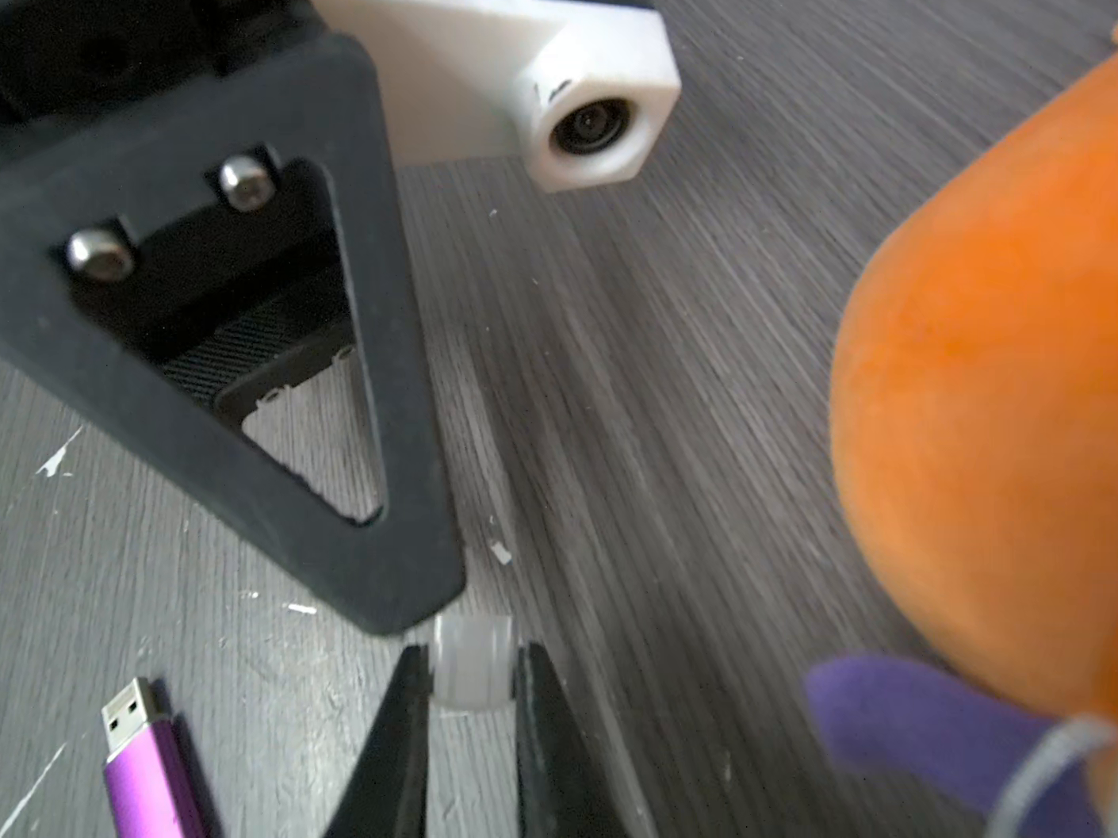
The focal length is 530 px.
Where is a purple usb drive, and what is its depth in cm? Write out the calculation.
Pixel: (148, 767)
Opposite edges: (104, 778), (180, 755)
Size in the image = sqrt((180 - 104)^2 + (778 - 755)^2) = 79 px
Actual size: about 1.9 cm
Distance from the camera = focal length * actual size / size in the image = 530 * 1.9 / 79 = 12.7 cm
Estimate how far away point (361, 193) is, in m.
0.080
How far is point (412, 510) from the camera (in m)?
0.077
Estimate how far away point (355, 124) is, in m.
0.080
